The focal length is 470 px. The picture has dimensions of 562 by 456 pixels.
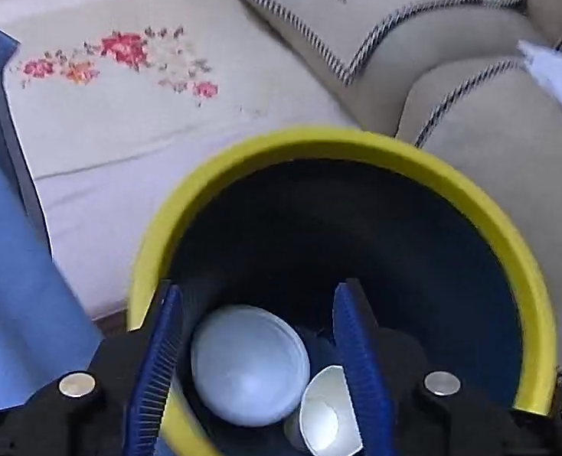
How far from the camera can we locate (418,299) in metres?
0.34

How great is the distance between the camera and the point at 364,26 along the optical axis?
32.94 inches

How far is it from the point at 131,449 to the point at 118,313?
0.67 m

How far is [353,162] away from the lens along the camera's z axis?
0.981ft

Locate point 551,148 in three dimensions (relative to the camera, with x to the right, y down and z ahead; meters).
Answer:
(0.437, -0.116, 0.660)

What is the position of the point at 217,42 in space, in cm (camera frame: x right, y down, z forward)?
(-15.4, -45.8, 109.4)

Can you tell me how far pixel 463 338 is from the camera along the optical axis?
11.90 inches

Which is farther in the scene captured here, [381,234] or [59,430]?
[381,234]

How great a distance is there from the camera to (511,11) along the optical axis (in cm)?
95.4

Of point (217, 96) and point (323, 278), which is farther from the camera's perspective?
point (217, 96)

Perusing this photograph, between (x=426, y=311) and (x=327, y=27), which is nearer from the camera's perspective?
(x=426, y=311)

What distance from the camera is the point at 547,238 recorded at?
2.106 feet

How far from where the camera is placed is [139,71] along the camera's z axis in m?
0.99

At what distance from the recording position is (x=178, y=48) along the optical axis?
105.6 centimetres

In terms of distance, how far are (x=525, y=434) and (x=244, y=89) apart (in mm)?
1010

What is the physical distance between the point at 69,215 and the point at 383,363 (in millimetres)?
772
